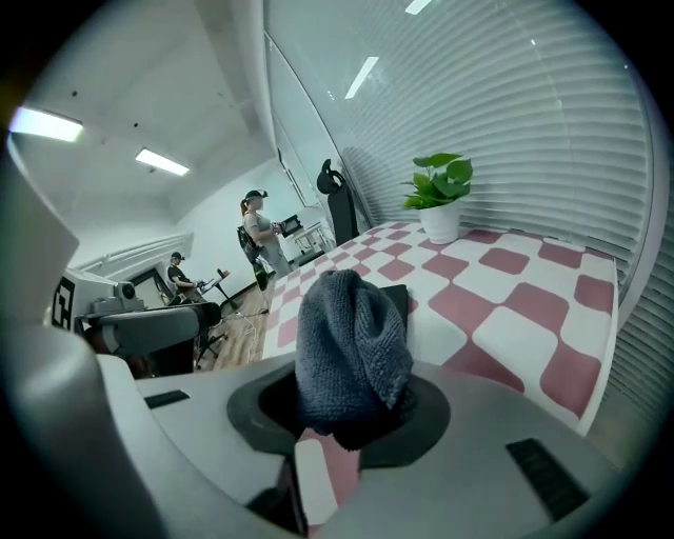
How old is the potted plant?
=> I can't tell the plant's age from a photo.
Judging by depth only, is the cloth located at (x=351, y=335) nearer to the viewer than pixel (x=309, y=280)? Yes or no?
=> yes
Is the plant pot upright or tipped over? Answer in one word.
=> Upright
Is pixel (x=297, y=232) less than 490 cm away from where the picture was taken? Yes or no?
=> yes
Pixel (x=385, y=217) — depth (cm)?
=> By my estimate, pixel (x=385, y=217) is 82.2 cm from the camera.
Not the pixel distance, the real one: how far is pixel (x=325, y=367) from the cloth located at (x=351, y=335) (cm)?
=> The estimated distance from the cloth located at (x=351, y=335) to pixel (x=325, y=367) is 1.9 cm.
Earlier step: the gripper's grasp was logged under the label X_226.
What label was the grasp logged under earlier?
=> The grasp was logged under the label X_226.
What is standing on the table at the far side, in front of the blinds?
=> A green plant in a white pot
